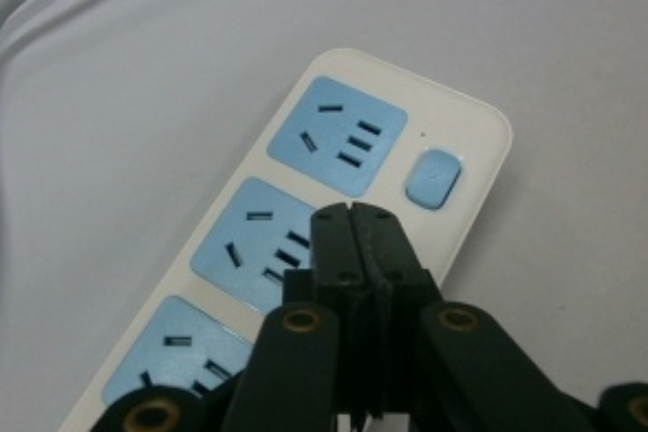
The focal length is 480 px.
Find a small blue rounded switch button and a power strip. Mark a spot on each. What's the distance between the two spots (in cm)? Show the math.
Small blue rounded switch button: at (435, 173), depth ≈ 14.3 cm
Power strip: at (380, 137), depth ≈ 15.0 cm
Gap across the image ≈ 1.9 cm
Depth gap = 15.0 - 14.3 = 0.7 cm
Total distance = √(gap across the image² + depth gap²) = √(1.9² + 0.7²) = 2.0 cm
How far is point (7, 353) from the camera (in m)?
0.17
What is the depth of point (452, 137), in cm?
14.9
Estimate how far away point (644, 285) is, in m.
0.15
